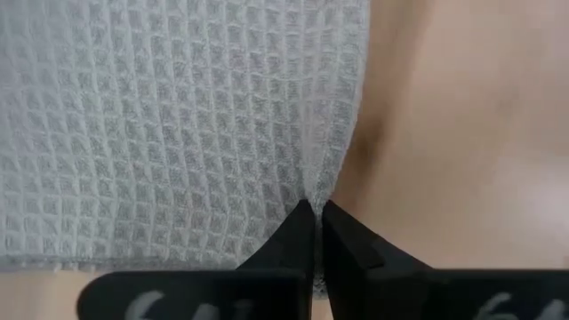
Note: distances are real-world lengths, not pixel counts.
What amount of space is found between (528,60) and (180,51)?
0.420 feet

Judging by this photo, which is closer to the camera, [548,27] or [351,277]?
[351,277]

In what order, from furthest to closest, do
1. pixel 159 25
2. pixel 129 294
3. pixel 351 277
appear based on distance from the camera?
pixel 159 25, pixel 351 277, pixel 129 294

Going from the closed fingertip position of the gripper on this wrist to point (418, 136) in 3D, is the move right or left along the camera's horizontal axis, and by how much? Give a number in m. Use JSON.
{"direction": "right", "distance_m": 0.040}

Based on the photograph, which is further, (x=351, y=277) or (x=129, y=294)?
(x=351, y=277)

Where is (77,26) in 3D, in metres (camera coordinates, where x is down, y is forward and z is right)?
(-0.048, 0.100, -0.073)

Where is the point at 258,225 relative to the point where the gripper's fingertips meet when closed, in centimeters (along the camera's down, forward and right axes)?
(0.5, 0.3, -2.1)

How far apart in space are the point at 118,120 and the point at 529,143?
0.515ft

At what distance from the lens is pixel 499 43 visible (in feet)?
0.344

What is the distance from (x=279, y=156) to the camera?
110 millimetres

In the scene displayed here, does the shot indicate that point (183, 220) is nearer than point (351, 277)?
No

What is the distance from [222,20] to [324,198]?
2.87 inches

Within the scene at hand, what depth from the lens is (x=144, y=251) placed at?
11.3 cm

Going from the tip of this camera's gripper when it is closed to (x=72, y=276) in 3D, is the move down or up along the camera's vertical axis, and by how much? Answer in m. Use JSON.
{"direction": "down", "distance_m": 0.027}

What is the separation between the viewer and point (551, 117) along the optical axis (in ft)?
0.359

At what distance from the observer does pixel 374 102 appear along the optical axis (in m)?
0.108

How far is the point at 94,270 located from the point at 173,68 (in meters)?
0.086

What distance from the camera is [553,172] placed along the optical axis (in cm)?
11.3

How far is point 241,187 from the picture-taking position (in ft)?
0.365

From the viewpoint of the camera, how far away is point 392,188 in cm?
11.3

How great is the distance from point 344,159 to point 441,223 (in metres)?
0.048

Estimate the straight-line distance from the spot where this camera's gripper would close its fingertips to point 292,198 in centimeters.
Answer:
1.0

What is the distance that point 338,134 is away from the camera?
0.345 ft

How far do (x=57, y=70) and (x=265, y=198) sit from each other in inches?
3.47

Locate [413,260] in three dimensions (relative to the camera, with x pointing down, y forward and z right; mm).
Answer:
(21, 62, 27)

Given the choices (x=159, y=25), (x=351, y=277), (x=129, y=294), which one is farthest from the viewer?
(x=159, y=25)

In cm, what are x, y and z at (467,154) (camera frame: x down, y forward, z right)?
(-0.3, 11.1, 7.0)
